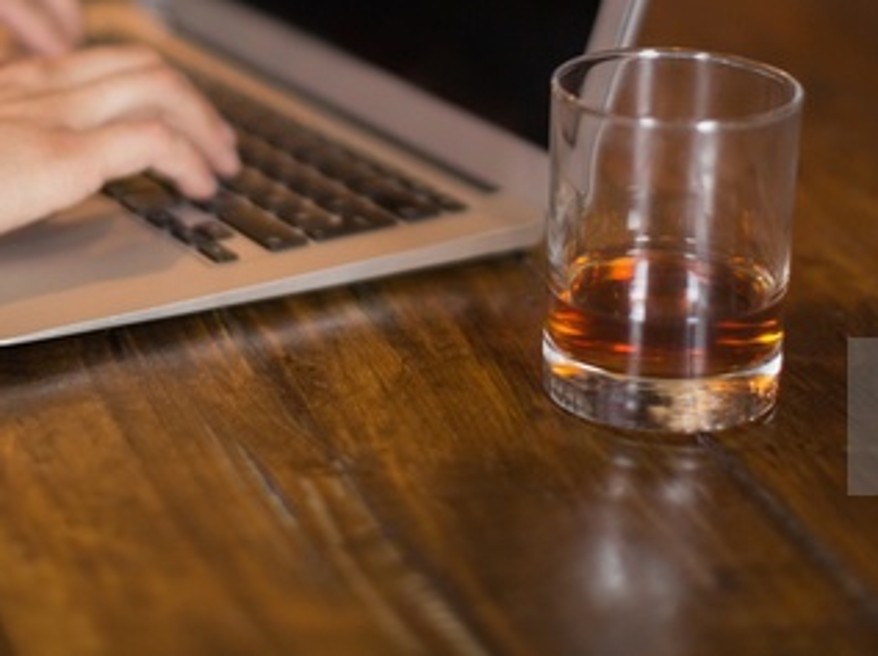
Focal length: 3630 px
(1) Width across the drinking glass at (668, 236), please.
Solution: 67 millimeters
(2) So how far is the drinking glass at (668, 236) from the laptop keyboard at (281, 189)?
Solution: 163 millimeters
